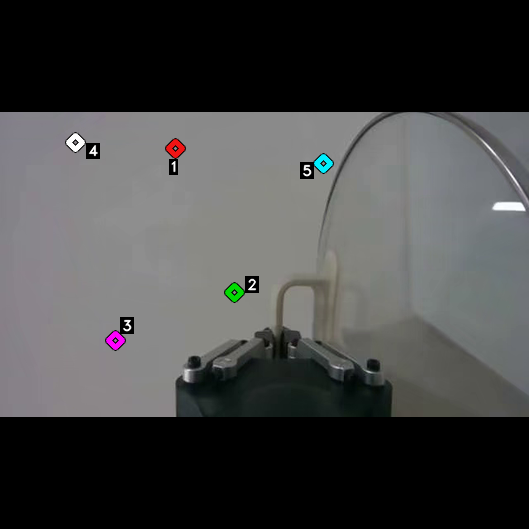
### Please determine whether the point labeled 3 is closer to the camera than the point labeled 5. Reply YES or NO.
NO

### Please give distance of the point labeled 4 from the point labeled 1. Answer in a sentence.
The distance of the point labeled 4 from the point labeled 1 is about 21.3 cm.

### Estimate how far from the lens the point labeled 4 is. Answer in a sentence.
The range from the camera to the point labeled 4 is 57.3 cm.

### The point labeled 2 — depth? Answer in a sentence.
The distance from the camera to the point labeled 2 is 63.0 cm.

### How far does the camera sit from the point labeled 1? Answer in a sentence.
The point labeled 1 has a depth from the camera of 57.8 cm.

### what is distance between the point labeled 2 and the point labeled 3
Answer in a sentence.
The point labeled 2 and the point labeled 3 sit about 33.9 cm from each other.

